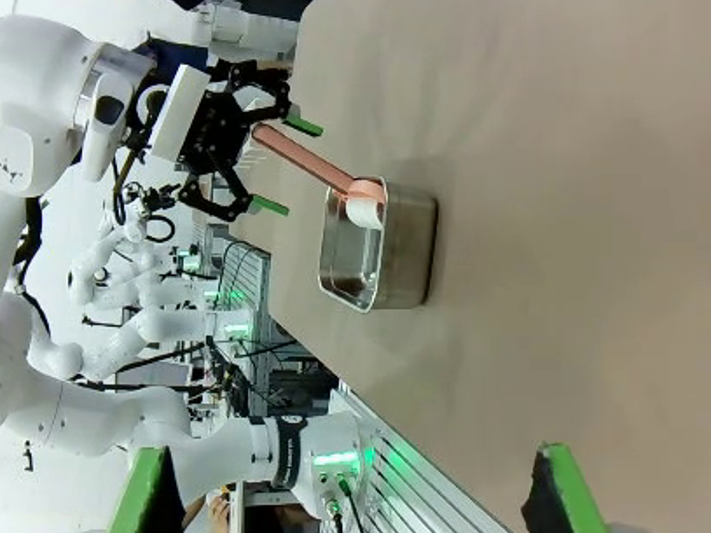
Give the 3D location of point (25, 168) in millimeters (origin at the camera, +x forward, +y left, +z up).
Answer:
(537, 310, 95)

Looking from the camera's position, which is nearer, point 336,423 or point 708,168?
point 708,168

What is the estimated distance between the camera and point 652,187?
334mm

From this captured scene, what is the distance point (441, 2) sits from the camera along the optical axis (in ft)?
1.99

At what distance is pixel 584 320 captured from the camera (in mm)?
380

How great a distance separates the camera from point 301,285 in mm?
1007

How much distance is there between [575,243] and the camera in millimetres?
397

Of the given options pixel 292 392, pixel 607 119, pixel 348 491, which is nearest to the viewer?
pixel 607 119

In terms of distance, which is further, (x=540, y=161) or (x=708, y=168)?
(x=540, y=161)

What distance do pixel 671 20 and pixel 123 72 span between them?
0.43 meters

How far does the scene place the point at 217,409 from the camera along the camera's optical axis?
8.754ft

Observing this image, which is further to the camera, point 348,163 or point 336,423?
point 336,423

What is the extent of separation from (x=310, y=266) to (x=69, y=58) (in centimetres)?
52.1

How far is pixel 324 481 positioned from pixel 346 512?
0.08 metres

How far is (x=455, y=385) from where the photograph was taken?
0.52 m

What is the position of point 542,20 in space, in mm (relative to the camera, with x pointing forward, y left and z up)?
(442, -140, 188)

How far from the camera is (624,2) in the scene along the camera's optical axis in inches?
14.11

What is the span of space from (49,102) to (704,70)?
0.51m

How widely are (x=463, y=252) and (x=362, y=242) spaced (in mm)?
215

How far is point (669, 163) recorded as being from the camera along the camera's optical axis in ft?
1.05

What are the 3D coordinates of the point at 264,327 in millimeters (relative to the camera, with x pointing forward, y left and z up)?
(2170, 314, -210)

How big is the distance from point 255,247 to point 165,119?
2.01 m

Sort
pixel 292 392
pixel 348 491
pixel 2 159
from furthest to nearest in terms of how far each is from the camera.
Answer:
pixel 292 392 → pixel 348 491 → pixel 2 159
